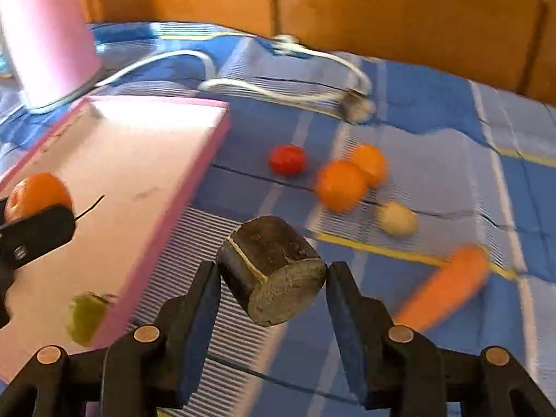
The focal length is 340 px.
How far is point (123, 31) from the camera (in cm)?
51.4
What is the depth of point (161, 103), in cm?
33.7
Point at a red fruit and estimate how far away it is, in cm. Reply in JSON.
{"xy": [287, 159], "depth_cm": 27.7}
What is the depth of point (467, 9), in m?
0.357
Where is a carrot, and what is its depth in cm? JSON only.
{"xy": [444, 293], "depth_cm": 17.4}
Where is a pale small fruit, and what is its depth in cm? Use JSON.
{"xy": [396, 218], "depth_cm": 22.8}
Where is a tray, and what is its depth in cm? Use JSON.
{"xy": [193, 159], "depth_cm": 25.9}
